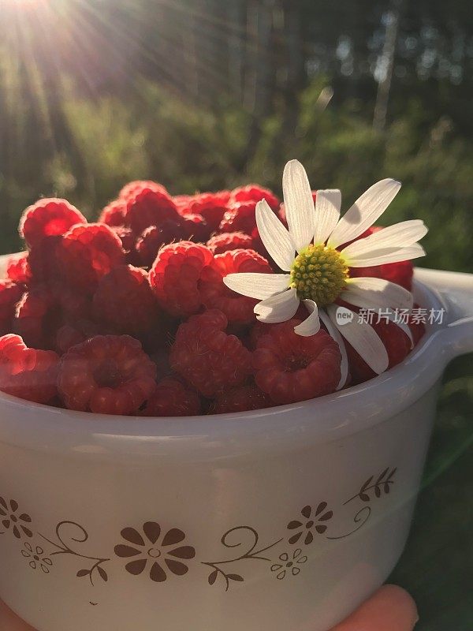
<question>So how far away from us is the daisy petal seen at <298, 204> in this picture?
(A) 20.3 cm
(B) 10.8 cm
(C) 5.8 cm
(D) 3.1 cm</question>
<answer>(A)</answer>
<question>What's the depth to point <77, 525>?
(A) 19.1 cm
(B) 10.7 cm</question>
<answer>(A)</answer>
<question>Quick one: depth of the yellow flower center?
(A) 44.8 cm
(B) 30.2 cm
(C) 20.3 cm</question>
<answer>(C)</answer>
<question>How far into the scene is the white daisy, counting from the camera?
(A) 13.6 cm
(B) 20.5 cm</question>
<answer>(B)</answer>
